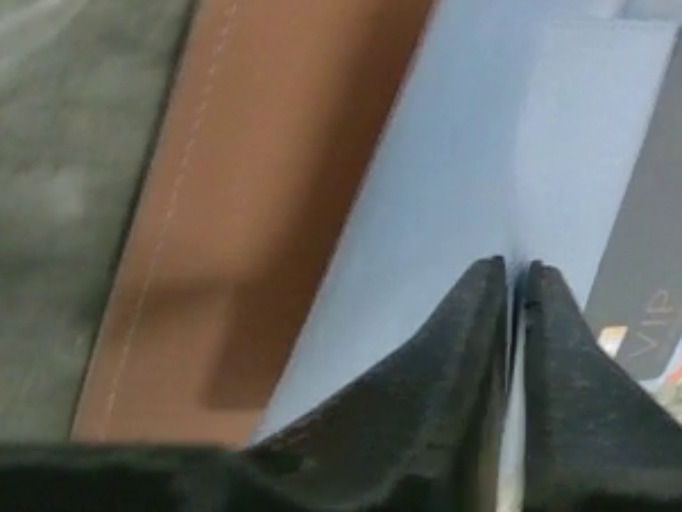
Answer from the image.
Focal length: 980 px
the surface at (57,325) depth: 161 millimetres
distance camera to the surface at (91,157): 148 millimetres
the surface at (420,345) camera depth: 107 millimetres
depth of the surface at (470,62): 155 millimetres
